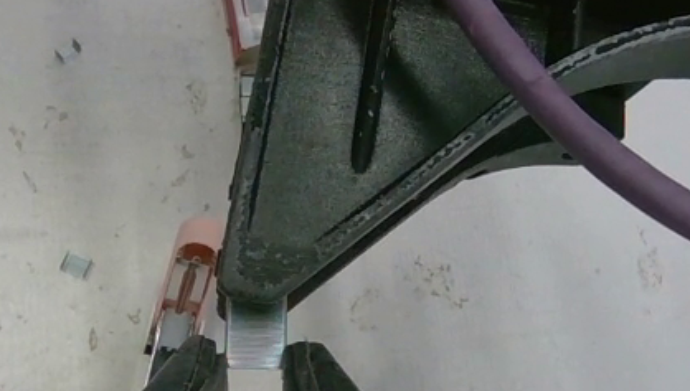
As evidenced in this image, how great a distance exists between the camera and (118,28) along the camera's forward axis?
0.41 meters

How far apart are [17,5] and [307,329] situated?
0.24m

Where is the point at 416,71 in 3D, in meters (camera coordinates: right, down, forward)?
(0.014, -0.025, 0.153)

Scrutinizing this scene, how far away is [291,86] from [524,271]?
0.31 metres

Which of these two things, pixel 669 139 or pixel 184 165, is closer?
pixel 184 165

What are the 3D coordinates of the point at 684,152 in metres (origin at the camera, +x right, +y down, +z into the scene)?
(0.221, -0.027, 0.501)

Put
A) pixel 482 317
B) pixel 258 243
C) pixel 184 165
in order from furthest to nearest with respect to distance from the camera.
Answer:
pixel 482 317
pixel 184 165
pixel 258 243

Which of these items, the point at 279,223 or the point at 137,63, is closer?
the point at 279,223

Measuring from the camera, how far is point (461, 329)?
0.41 metres

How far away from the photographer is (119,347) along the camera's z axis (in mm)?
346

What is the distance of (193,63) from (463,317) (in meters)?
0.21

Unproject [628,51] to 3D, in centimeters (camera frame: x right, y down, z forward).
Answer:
(5.7, -2.9, 15.5)

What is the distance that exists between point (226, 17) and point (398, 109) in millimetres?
299

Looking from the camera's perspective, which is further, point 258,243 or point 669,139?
point 669,139

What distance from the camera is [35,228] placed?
1.157ft

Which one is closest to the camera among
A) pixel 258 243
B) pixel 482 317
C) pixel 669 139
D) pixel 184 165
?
pixel 258 243

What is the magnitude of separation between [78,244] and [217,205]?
0.251 feet

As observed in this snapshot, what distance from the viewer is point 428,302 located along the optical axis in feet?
1.34

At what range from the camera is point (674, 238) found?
1.559 feet

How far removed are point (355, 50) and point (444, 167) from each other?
0.03 meters

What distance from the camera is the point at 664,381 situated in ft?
1.44

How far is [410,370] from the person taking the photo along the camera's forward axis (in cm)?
39.1

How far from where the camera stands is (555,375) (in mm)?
417
